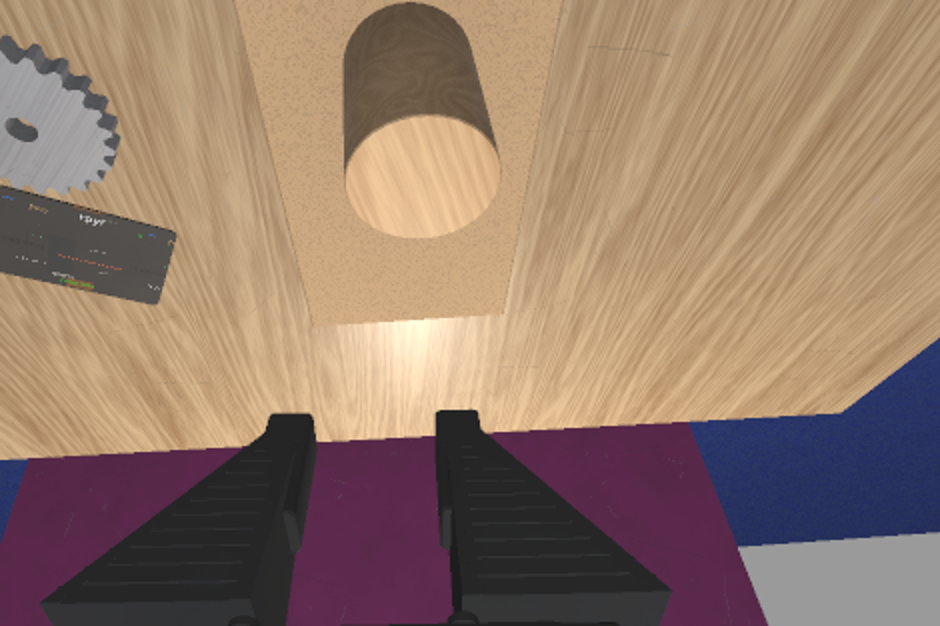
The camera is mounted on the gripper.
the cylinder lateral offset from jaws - Right by 1.1cm
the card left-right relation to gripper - Left
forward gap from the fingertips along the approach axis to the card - 11.5cm
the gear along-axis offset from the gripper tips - 8.5cm
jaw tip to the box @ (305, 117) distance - 9.6cm
